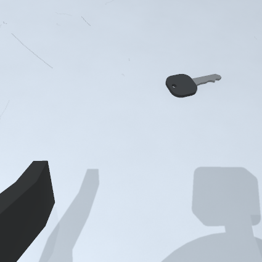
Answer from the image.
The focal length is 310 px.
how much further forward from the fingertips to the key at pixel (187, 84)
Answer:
13.1 cm.
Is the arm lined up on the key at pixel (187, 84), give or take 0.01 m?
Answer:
No.
